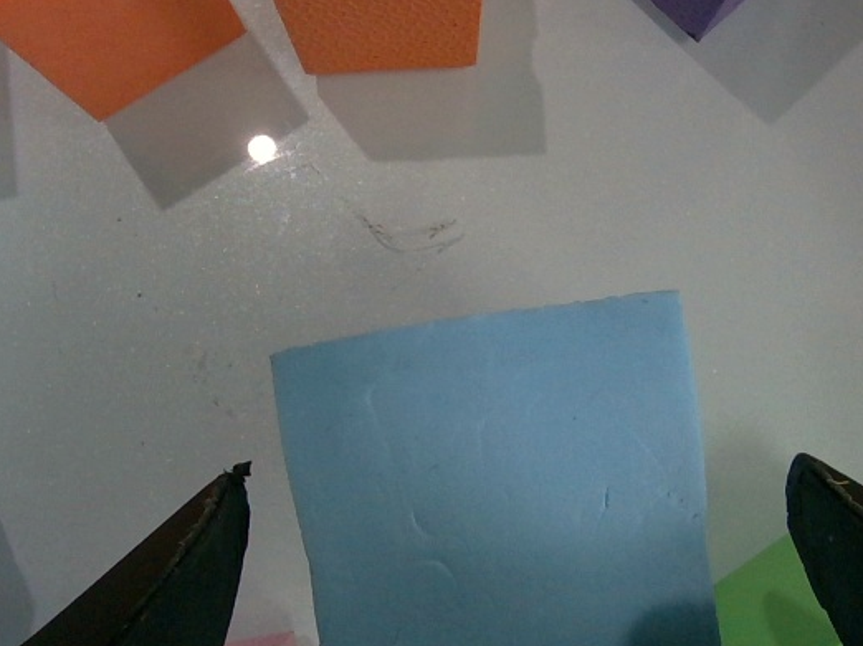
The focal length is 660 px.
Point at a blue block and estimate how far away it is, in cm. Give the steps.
Position in the image: (496, 470)
Opposite edges: (305, 548), (704, 499)
Size in pixels = sqrt((704 - 305)**2 + (548 - 499)**2) = 402 px
Real size ~ 5.3 cm
Depth = focal length * real size / size in pixels = 660 * 5.3 / 402 = 8.7 cm
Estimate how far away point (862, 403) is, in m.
0.213
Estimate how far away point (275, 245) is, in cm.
22.1
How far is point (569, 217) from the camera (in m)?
0.222
